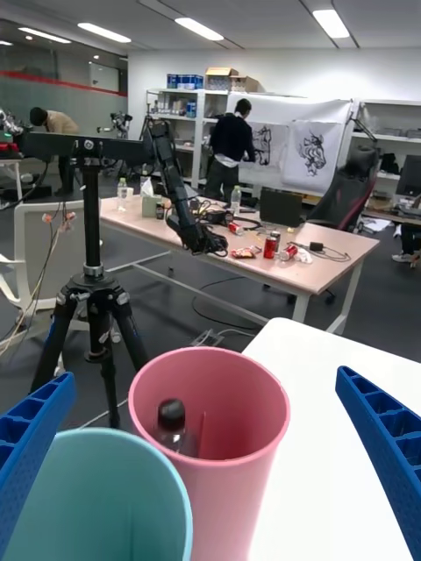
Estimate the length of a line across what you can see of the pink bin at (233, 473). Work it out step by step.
Physical size ≈ 20.0 cm
Opposite edges: (183, 348), (257, 520)
Apparent size = sqrt((257 - 183)^2 + (520 - 348)^2) = 187 px
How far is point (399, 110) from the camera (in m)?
5.714
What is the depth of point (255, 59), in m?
6.535
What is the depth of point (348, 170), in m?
2.919
